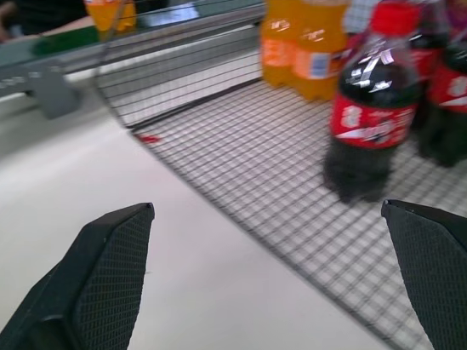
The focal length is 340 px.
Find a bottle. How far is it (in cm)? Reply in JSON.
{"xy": [378, 96], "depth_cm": 23.8}
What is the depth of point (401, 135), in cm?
25.9
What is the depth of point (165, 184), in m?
0.330
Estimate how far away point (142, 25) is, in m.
0.485
